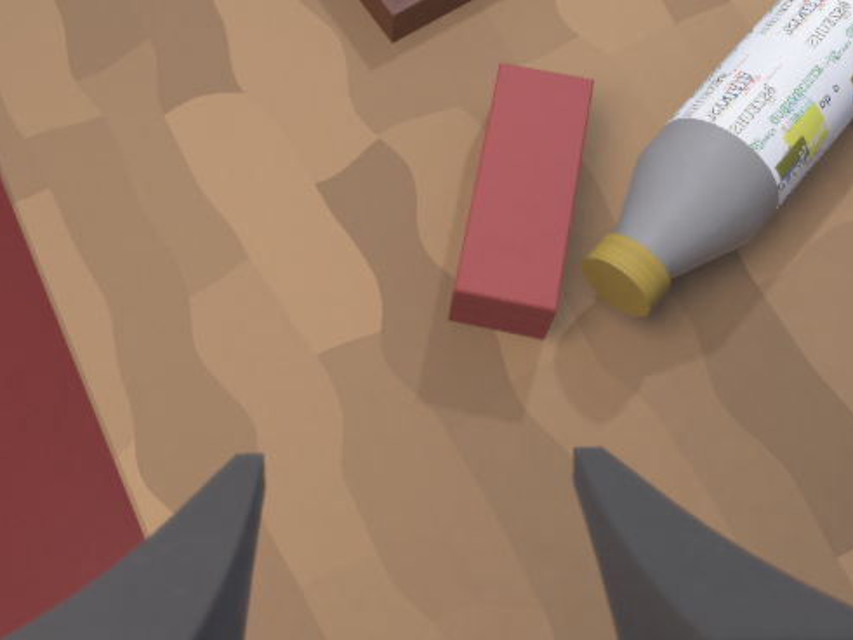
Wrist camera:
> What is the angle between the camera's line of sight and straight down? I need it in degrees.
20°
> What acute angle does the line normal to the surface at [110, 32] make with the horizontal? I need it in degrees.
90°
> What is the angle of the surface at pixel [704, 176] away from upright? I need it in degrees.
68°
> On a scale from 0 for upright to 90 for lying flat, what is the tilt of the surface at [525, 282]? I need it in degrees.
90°
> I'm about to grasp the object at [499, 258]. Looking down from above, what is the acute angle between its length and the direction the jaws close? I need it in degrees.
76°
